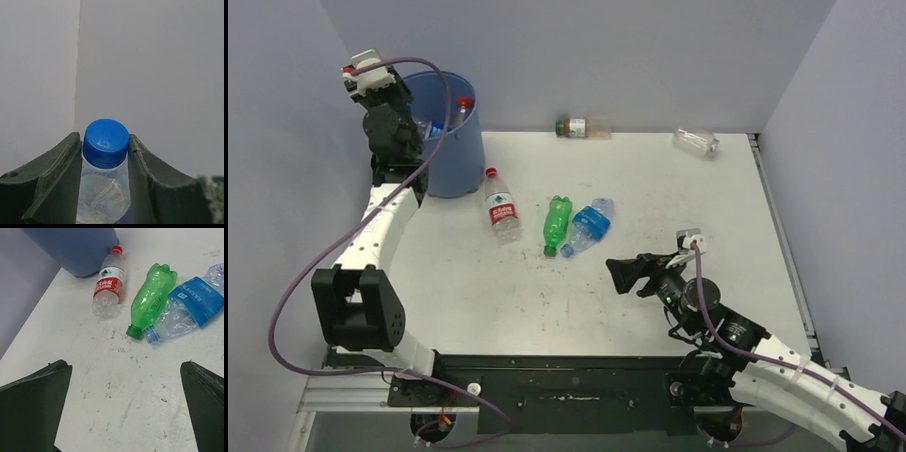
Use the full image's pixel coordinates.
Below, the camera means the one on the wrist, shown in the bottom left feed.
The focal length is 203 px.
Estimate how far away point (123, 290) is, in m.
0.533
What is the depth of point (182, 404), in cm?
31.8
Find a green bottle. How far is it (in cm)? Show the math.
Position in the image: (152, 298)
Opposite edges: (132, 336), (168, 265)
Span in pixels = √((168 − 132)² + (336 − 265)²) = 80 px
Physical span ≈ 15.9 cm
Distance from the camera = focal length × physical span ÷ span in pixels = 203 × 15.9 ÷ 80 = 40.3 cm
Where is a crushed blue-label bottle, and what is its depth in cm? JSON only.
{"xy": [194, 300], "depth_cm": 36.0}
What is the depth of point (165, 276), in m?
0.398
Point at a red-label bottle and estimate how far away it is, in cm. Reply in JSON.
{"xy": [108, 286], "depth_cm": 48.9}
